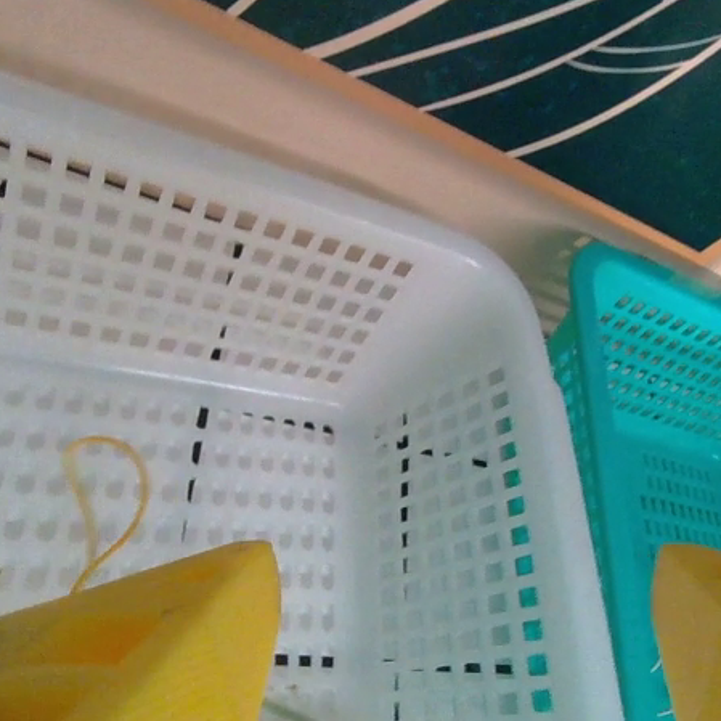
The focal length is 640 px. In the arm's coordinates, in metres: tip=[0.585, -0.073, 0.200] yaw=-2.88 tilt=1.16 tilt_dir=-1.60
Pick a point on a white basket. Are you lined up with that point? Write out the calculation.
White basket: pixel (320, 366)
Spot straight below the gripper: (267, 652)
Gap right in the image ≈ 0.028 m
Gap up in the image ≈ 0.131 m
Image right, in the arm's axes = (cos(yaw), sin(yaw)) = (cos(-2.88), sin(-2.88)) = (-0.966, -0.259)
Image up, in the arm's axes = (-sin(yaw), cos(yaw)) = (0.259, -0.966)
Move = gap right × image right + gap up × image up = 0.028 × (-0.966, -0.259) + 0.131 × (0.259, -0.966) = (0.007, -0.134) m
Goal = tip + move = (0.585, -0.073) + (0.007, -0.134) = (0.592, -0.207) m
Length of the move = √(0.007² + (-0.134)²) = 0.134 m
Lined up (within 0.02 m)? 0.134 ≥ 0.02, so no
